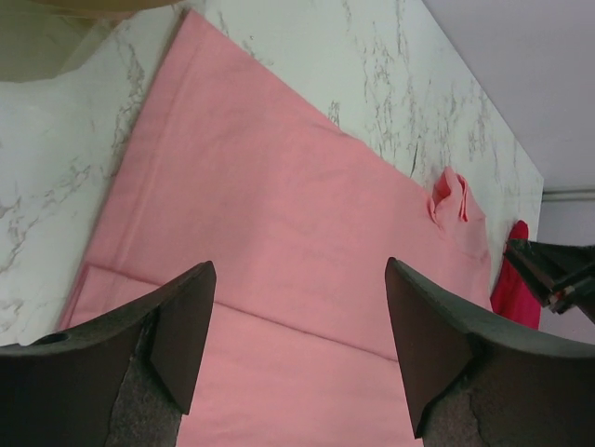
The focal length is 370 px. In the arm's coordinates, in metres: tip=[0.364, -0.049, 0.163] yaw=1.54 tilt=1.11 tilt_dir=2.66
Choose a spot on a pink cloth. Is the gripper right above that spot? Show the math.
Pink cloth: at (238, 177)
Spot straight below the gripper: (164, 260)
Error right in the image ≈ 0.059 m
Error up in the image ≈ 0.066 m
Image right, in the arm's axes = (cos(yaw), sin(yaw)) = (cos(1.54), sin(1.54)) = (0.031, 1.000)
Image up, in the arm's axes = (-sin(yaw), cos(yaw)) = (-1.000, 0.031)
Move = error right × image right + error up × image up = 0.059 × (0.031, 1.000) + 0.066 × (-1.000, 0.031) = (-0.064, 0.061) m
Target = tip + move = (0.364, -0.049) + (-0.064, 0.061) = (0.300, 0.012) m
Distance to move = √((-0.064)² + 0.061²) = 0.088 m
Lined up (within 0.02 m)? 0.088 ≥ 0.02, so no
